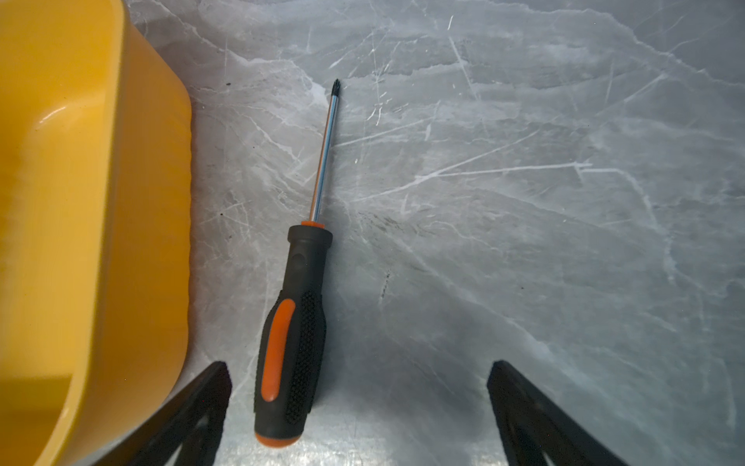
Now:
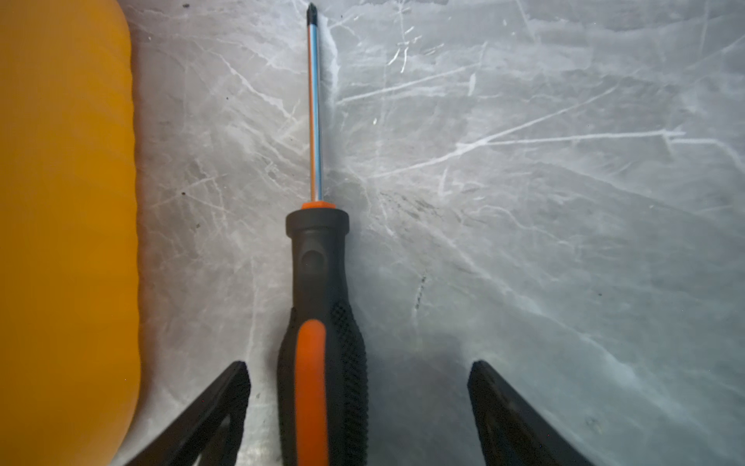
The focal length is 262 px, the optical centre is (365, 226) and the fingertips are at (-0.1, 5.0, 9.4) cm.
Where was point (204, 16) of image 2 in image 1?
[240, 90]
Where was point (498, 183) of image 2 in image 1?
[446, 204]
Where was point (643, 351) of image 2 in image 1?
[556, 332]
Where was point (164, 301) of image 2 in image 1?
[205, 290]
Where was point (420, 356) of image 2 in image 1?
[384, 332]
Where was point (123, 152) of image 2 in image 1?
[184, 186]
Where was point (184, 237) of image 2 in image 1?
[221, 245]
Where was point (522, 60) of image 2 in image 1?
[466, 113]
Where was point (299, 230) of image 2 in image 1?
[294, 239]
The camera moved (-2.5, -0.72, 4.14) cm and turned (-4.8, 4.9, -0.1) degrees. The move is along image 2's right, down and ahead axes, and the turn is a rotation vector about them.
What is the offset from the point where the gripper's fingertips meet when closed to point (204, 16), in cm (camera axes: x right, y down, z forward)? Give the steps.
Match in image 1: (240, 90)
Lens distortion: small
Without the rotation = (240, 90) rotated by (4.8, -4.9, 0.1) degrees = (204, 53)
Shift in y = 53 − 16 = 37 px
Pixels from centre = 53 − 226 = -173 px
Depth = (focal length × move down − pixels from centre × move ahead) / shift = (262 × (-0.72) − (-173) × 4.14) / 37 = (-188.64 − (-716.22)) / 37 = 527.58 / 37 = 14.3 cm
Right of the camera ≈ -8.9 cm
Down from the camera ≈ -10.8 cm
From the fingertips = (right, down, depth) − fingertips = (-8.9, -10.8, 14.3) − (-0.1, 5.0, 9.4) = (-8.8, -15.8, 4.9) cm
Would the fingertips close on that exact spot? no
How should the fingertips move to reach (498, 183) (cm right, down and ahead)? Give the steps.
Match in image 1: (446, 204)
Lens distortion: small
Without the rotation = (446, 204) rotated by (4.8, -4.9, 0.1) degrees = (423, 183)
Shift in x = 423 − 498 = -75 px
Pixels from centre = 423 − 365 = 58 px
Depth = (focal length × move right − pixels from centre × move ahead) / shift = (262 × (-2.5) − 58 × 4.14) / (-75) = (-655 − 240.12) / (-75) = -895.12 / (-75) = 11.9 cm
Right of the camera ≈ 6.1 cm
Down from the camera ≈ -1.8 cm
From the fingertips = (right, down, depth) − fingertips = (6.1, -1.8, 11.9) − (-0.1, 5.0, 9.4) = (6.2, -6.8, 2.5) cm
Would the fingertips close on that exact spot? no
